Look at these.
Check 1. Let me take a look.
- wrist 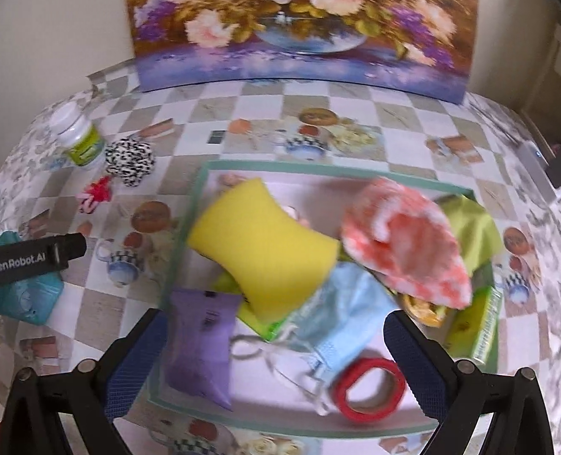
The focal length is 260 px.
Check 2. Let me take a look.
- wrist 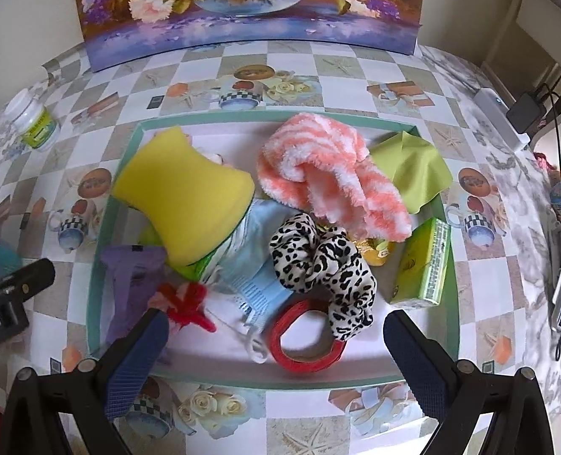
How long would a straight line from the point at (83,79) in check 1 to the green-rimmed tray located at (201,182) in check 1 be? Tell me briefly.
Somewhere around 58.3 centimeters.
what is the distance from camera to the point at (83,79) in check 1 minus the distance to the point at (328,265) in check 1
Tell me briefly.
27.5 centimeters more distance.
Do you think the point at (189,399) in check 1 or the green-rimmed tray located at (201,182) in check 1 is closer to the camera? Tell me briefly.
The nearer one is the point at (189,399) in check 1.
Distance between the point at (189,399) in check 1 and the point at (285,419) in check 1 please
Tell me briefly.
Around 8.4 centimeters, point to point.
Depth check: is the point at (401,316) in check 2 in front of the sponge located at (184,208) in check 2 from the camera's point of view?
yes
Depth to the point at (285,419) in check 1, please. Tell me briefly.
Looks like 16.7 centimeters.
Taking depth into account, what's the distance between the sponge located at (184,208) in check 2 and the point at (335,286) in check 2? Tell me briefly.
10.7 centimeters or so.
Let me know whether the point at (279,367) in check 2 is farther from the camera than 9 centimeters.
yes
